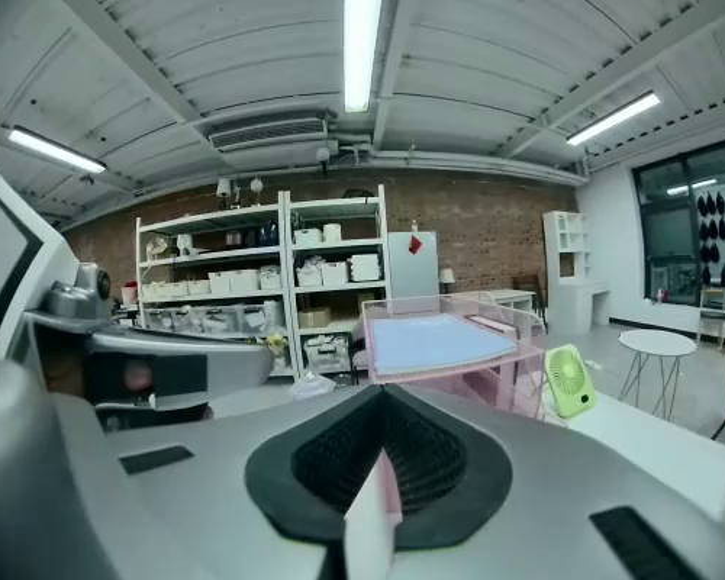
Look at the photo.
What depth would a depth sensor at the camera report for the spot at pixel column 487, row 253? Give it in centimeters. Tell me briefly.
Roughly 285 cm from the viewpoint.
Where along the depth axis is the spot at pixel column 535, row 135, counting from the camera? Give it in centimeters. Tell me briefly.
About 185 cm from the camera.
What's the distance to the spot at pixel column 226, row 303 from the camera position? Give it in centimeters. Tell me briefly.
It's about 219 cm away.
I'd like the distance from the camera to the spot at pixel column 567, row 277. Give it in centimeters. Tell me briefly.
Depth: 270 cm.
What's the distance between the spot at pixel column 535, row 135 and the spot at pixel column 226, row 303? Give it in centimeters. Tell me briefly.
About 416 cm apart.
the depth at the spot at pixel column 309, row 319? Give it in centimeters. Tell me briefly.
The depth is 220 cm.
